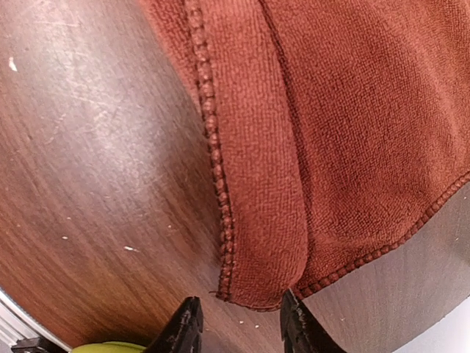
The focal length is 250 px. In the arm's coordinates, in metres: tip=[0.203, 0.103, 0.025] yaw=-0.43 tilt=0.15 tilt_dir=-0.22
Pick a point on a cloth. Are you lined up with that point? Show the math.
Cloth: at (335, 101)
Going straight down, the gripper lands at: (239, 294)
Offset right in the image ≈ 0.038 m
Offset up in the image ≈ 0.078 m
Image right, in the arm's axes = (cos(yaw), sin(yaw)) = (cos(-0.43), sin(-0.43)) = (0.909, -0.417)
Image up, in the arm's axes = (-sin(yaw), cos(yaw)) = (0.417, 0.909)
Move = offset right × image right + offset up × image up = 0.038 × (0.909, -0.417) + 0.078 × (0.417, 0.909) = (0.067, 0.055) m
Goal = tip + move = (0.203, 0.103) + (0.067, 0.055) = (0.270, 0.158) m
Distance to move = √(0.067² + 0.055²) = 0.087 m
Lined up (within 0.02 m)? 0.087 ≥ 0.02, so no
